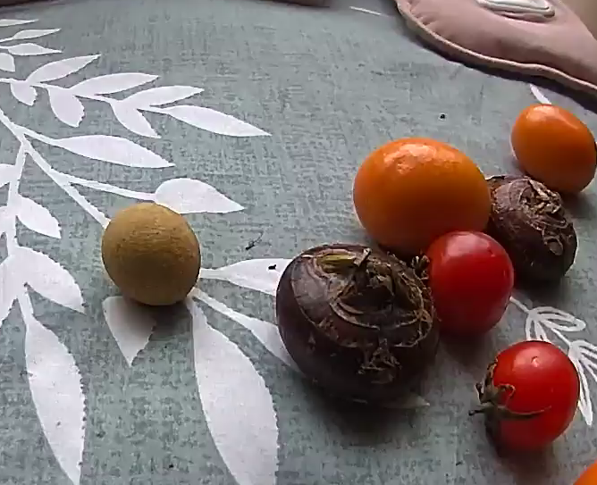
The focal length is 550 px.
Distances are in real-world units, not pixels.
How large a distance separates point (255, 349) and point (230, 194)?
0.06 meters

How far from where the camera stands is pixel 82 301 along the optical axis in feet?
0.46

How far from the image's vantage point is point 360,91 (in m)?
0.26

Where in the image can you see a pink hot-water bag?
(498, 15)

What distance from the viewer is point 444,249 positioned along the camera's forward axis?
15.1 centimetres

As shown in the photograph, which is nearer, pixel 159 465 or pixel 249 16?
pixel 159 465

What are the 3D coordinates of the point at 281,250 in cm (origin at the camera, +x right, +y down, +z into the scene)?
(-0.5, 0.2, 17.0)

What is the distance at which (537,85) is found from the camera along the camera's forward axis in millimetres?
314

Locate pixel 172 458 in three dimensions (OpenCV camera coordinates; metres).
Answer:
(-0.027, 0.047, 0.112)

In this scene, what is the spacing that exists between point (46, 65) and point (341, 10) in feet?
0.66

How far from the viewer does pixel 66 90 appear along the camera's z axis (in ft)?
0.73

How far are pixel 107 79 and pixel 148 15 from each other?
0.08 meters

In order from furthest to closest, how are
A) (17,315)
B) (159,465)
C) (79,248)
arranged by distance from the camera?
(79,248)
(17,315)
(159,465)

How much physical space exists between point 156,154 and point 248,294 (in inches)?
2.85

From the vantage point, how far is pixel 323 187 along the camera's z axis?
0.20m

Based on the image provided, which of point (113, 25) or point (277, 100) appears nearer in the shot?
point (277, 100)

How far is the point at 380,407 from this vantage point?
0.13 metres

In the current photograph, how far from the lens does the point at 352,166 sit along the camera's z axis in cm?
21.1
